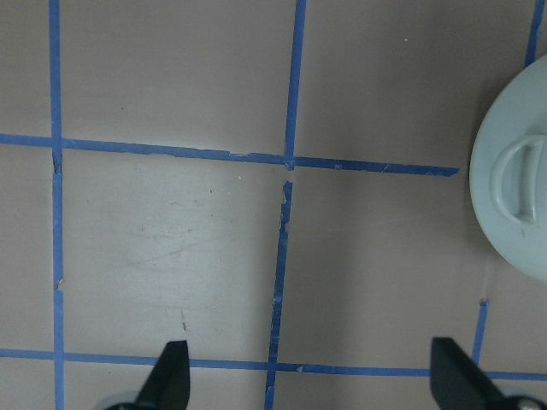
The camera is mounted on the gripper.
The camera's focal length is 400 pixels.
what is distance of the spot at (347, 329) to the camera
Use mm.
454 millimetres
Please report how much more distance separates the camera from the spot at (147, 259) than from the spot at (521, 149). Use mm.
113 millimetres
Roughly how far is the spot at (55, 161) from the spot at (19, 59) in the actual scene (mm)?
104 millimetres
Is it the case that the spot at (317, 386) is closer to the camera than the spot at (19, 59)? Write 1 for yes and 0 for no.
0
